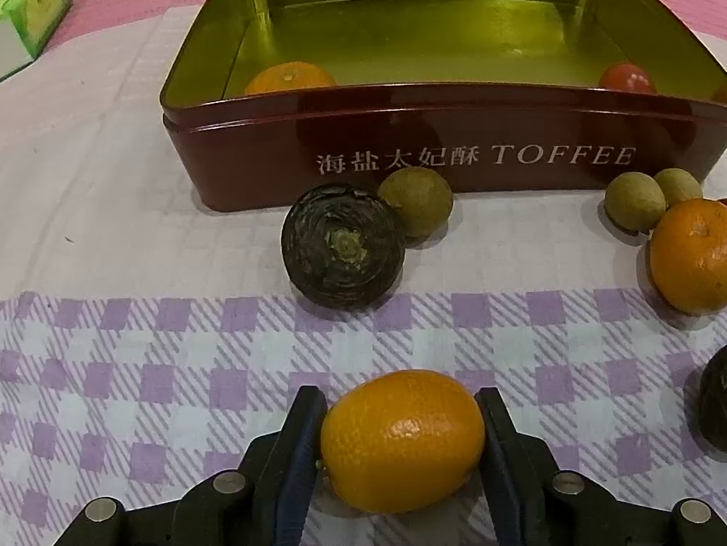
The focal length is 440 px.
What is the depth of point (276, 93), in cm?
12.2
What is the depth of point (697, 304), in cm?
12.5
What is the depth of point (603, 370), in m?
0.132
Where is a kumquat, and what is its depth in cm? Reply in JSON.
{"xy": [402, 442], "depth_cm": 9.4}
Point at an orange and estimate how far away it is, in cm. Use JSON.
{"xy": [291, 77], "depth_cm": 15.3}
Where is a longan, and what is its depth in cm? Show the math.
Pixel: (417, 201)
Endpoints: (399, 169), (440, 233)
Apparent size = sqrt((440 - 399)**2 + (233 - 169)**2) = 76 px
Real size ~ 2.6 cm
Distance from the camera = focal length * real size / apparent size = 440 * 2.6 / 76 = 15.1 cm
